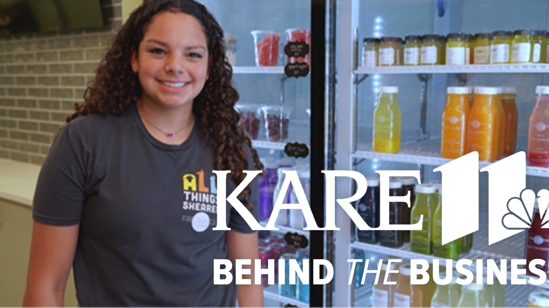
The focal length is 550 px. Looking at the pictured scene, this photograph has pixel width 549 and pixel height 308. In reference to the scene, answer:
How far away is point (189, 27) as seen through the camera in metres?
1.55

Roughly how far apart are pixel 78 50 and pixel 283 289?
202cm

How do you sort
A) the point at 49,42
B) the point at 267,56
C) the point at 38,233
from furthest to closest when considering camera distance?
the point at 49,42, the point at 267,56, the point at 38,233

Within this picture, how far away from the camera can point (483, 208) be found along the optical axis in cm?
238

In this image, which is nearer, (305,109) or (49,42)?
(305,109)

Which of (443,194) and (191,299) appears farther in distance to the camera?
(443,194)

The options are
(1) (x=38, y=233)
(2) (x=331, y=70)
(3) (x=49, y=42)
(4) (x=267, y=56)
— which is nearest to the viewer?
(1) (x=38, y=233)

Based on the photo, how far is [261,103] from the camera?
110 inches

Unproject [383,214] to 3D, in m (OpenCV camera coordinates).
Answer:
(0.45, 0.25, 2.28)

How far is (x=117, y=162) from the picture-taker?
1504 mm

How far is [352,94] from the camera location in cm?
213

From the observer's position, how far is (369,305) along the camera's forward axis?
2.52 m

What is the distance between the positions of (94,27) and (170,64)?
200 centimetres

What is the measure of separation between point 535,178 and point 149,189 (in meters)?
1.48

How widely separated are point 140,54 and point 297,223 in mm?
1183

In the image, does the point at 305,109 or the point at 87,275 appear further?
the point at 305,109

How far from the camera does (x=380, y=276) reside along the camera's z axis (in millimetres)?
2420

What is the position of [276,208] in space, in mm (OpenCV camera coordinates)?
(9, 251, 2505)

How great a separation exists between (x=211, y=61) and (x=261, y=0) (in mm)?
1069

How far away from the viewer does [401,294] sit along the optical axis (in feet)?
7.56

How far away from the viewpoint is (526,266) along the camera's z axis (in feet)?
6.32

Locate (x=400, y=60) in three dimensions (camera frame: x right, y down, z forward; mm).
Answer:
(508, -376, 2194)

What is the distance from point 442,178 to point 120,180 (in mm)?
1231
